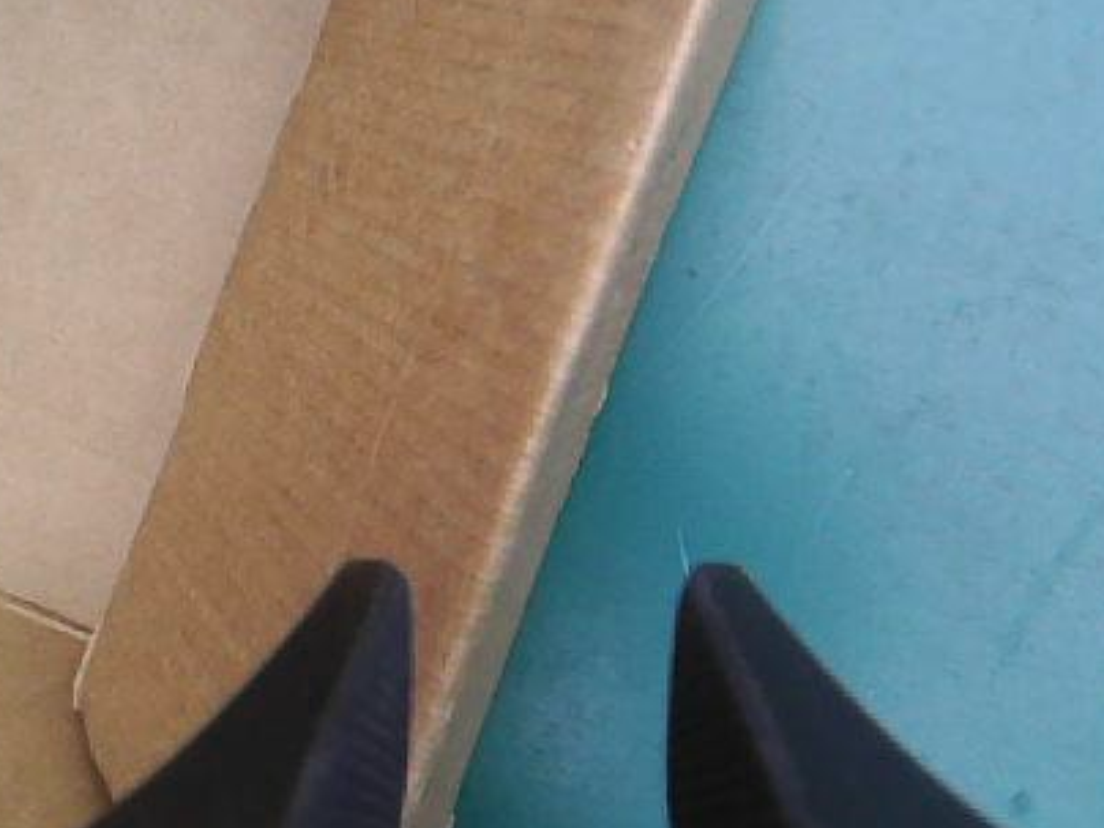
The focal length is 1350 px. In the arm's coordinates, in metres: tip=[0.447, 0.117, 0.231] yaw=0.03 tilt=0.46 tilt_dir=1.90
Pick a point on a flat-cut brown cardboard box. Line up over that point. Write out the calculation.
Flat-cut brown cardboard box: at (50, 6)
Going straight down, the gripper lands at: (636, 528)
Gap right in the picture ≈ -0.123 m
Gap up in the picture ≈ 0.105 m
Picture right, in the arm's axes = (cos(yaw), sin(yaw)) = (cos(0.03), sin(0.03)) = (1.000, 0.030)
Picture up, in the arm's axes = (-sin(yaw), cos(yaw)) = (-0.030, 1.000)
Move = gap right * picture right + gap up * picture up = -0.123 * (1.000, 0.030) + 0.105 * (-0.030, 1.000) = (-0.126, 0.101) m
Goal = tip + move = (0.447, 0.117) + (-0.126, 0.101) = (0.321, 0.218) m
Length of the move = sqrt((-0.126)^2 + 0.101^2) = 0.161 m
Lined up to begin with (within 0.02 m)? 0.161 >= 0.02, so no
